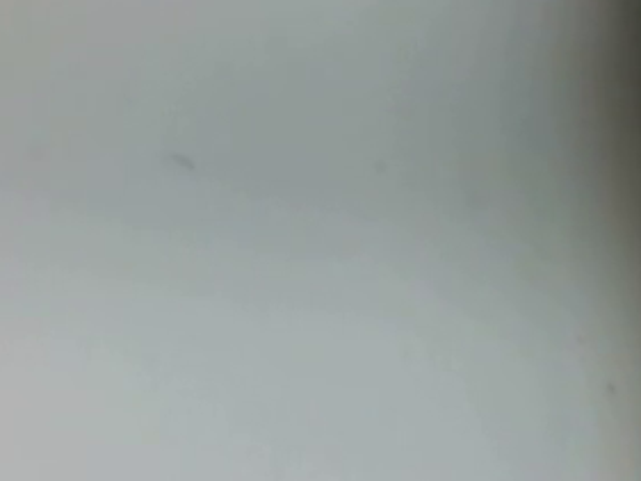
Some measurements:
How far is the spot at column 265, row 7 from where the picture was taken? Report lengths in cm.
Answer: 29.4 cm from the camera.
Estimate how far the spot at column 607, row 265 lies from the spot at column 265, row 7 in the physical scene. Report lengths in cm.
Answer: Roughly 9.2 cm in a straight line.
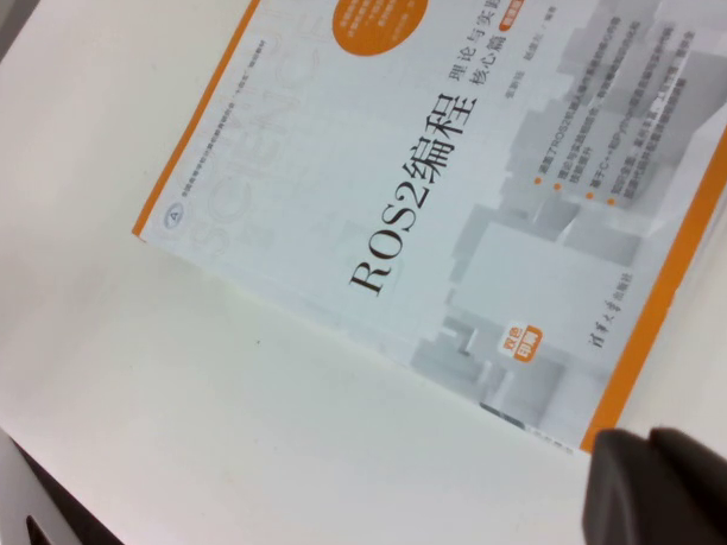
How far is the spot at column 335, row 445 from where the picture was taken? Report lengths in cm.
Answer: 33.8 cm from the camera.
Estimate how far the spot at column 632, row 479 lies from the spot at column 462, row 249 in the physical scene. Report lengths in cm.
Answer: Roughly 20.7 cm in a straight line.
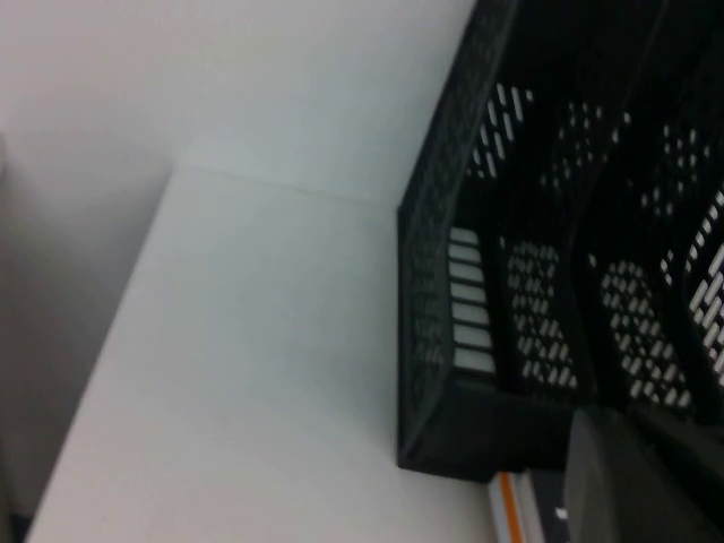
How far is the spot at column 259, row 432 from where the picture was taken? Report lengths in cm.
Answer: 43.6 cm from the camera.
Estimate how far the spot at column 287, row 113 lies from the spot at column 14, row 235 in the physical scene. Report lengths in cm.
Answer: Roughly 28.7 cm in a straight line.
